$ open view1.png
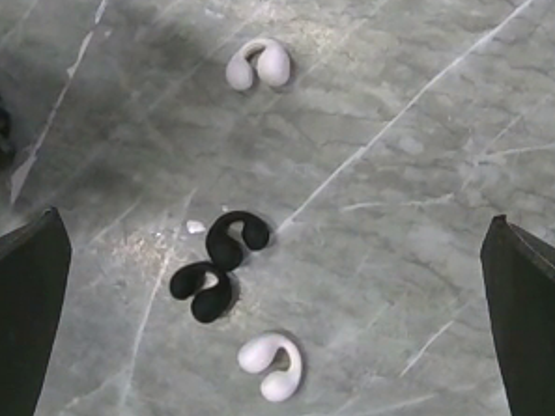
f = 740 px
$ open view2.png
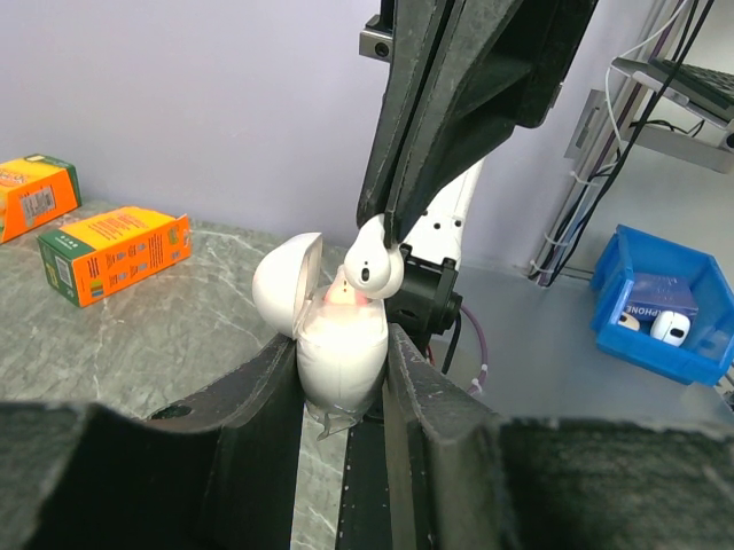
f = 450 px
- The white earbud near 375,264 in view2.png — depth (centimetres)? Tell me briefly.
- That's 11.7 cm.
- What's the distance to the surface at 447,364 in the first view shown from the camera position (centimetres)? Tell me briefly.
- The depth is 29.9 cm.
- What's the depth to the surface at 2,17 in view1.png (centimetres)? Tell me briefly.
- I'd say 34.2 cm.
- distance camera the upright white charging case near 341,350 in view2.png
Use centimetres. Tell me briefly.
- The camera is 10.8 cm from the upright white charging case near 341,350 in view2.png.
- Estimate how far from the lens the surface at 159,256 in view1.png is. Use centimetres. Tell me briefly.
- Maybe 32.6 cm.
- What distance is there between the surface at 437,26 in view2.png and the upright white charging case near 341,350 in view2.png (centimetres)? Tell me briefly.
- 8.6 cm
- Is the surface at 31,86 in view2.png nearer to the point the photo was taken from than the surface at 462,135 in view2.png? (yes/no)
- no
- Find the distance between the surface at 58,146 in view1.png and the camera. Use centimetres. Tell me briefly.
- Depth: 33.6 cm.
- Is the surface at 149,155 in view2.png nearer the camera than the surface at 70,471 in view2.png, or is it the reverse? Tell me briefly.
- The closer one is the surface at 70,471 in view2.png.
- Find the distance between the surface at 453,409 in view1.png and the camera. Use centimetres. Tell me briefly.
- 29.9 cm.
